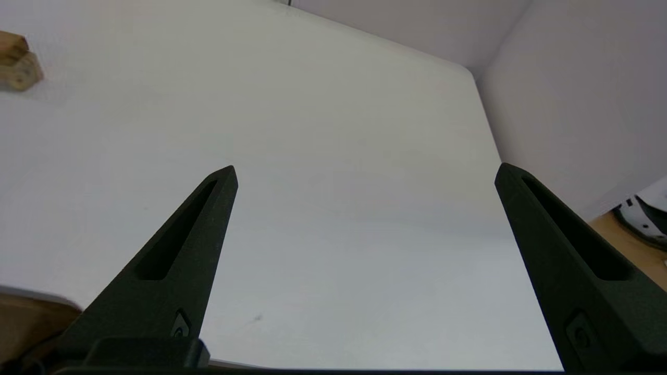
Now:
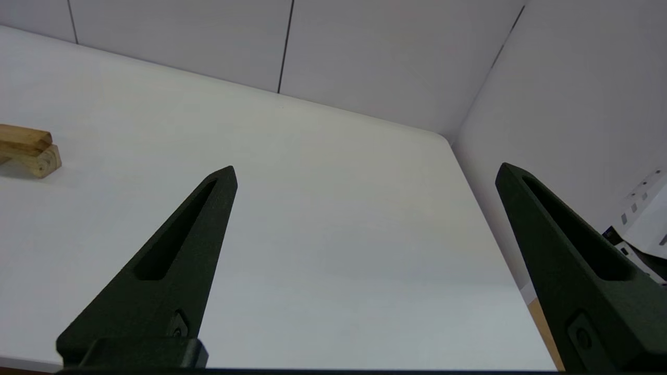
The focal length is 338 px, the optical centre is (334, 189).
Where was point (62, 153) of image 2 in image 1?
[42, 63]
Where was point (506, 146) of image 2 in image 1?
[538, 85]
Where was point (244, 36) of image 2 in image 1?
out of view
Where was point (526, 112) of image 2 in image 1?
[569, 48]
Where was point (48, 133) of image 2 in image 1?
[22, 38]
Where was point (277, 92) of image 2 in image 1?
[287, 5]
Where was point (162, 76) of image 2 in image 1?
out of view
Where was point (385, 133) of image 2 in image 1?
[405, 61]
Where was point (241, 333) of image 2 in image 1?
[236, 271]
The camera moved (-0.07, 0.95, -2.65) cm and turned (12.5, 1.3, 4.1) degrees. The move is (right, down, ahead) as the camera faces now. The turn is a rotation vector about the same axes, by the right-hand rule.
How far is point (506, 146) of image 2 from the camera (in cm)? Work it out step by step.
Match in image 1: (538, 85)
Lens distortion: small
Corrected for the turn = (538, 85) rotated by (-12.5, -1.3, -4.1) degrees = (514, 150)
Parallax in x = 514 - 506 = 8 px, too small to triangulate
Estimated depth ≈ 52.4 cm
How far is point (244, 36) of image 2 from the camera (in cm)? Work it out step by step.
Match in image 1: out of view, so can't triangulate
Estimated depth ≈ 58.2 cm
